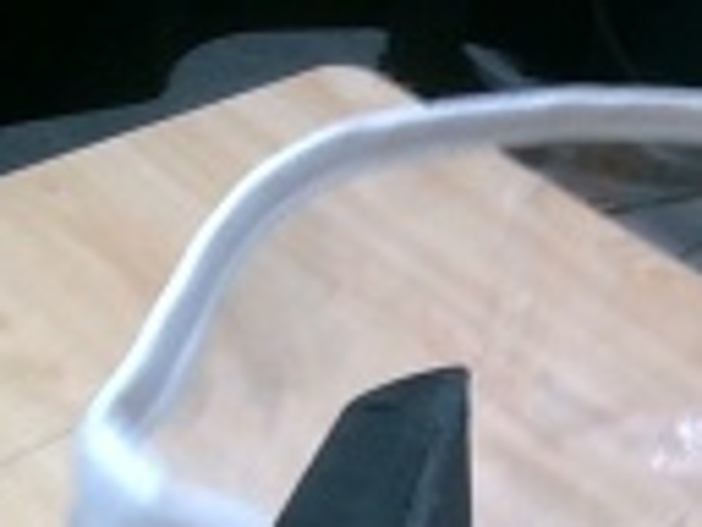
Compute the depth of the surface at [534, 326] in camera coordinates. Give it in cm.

The surface at [534, 326] lies at roughly 49.8 cm from the camera.

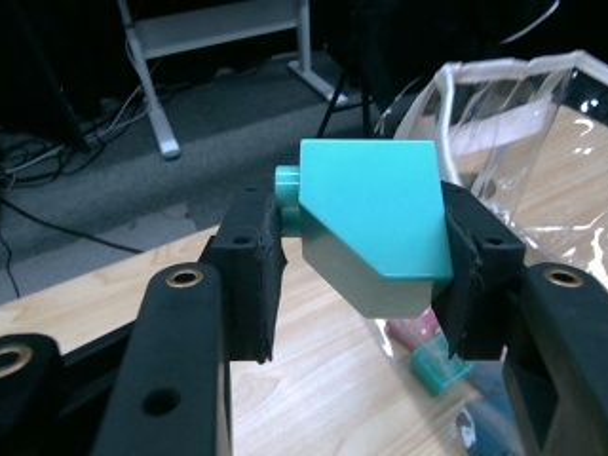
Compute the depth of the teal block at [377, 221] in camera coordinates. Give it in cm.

The teal block at [377, 221] lies at roughly 9.9 cm from the camera.

